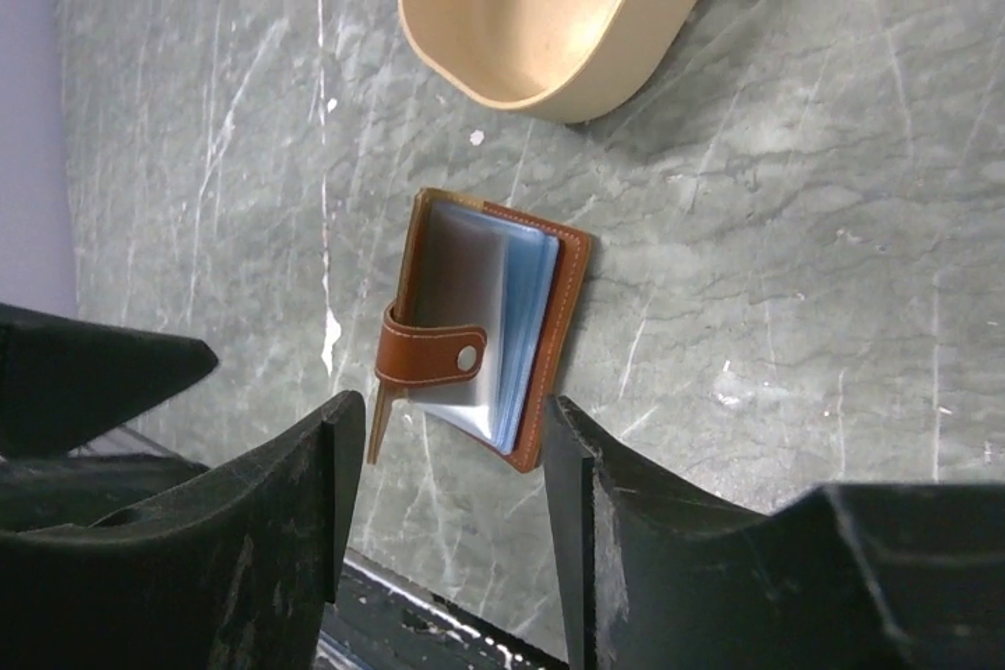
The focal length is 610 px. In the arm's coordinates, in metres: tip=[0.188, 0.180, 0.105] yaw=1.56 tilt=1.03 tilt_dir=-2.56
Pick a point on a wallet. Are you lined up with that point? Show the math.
Wallet: pixel (496, 264)
Going straight down, the gripper lands at: (643, 367)
Gap right in the image ≈ -0.055 m
Gap up in the image ≈ 0.037 m
Image right, in the arm's axes = (cos(yaw), sin(yaw)) = (cos(1.56), sin(1.56)) = (0.011, 1.000)
Image up, in the arm's axes = (-sin(yaw), cos(yaw)) = (-1.000, 0.011)
Move = gap right × image right + gap up × image up = -0.055 × (0.011, 1.000) + 0.037 × (-1.000, 0.011) = (-0.038, -0.055) m
Goal = tip + move = (0.188, 0.180) + (-0.038, -0.055) = (0.150, 0.125) m
Distance to move = √((-0.038)² + (-0.055)²) = 0.067 m
Lined up (within 0.02 m)? 0.067 ≥ 0.02, so no
